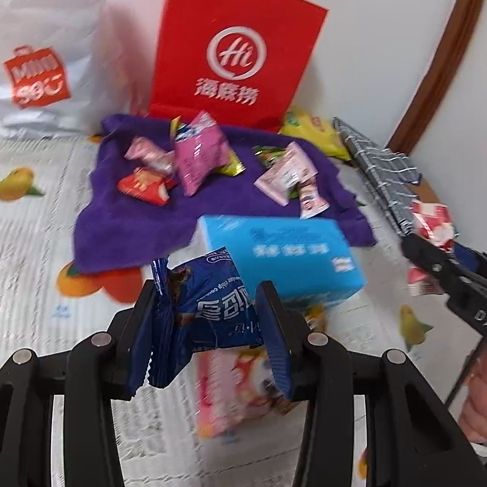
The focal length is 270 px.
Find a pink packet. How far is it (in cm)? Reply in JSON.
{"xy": [202, 149], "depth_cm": 32.7}
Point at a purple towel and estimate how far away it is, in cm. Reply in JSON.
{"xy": [120, 231], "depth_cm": 23.8}
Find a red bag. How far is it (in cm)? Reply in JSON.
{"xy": [236, 41], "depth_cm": 32.9}
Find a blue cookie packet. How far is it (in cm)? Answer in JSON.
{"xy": [204, 309], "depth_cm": 10.5}
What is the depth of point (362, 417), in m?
0.177
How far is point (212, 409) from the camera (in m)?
0.160
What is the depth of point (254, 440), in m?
0.158
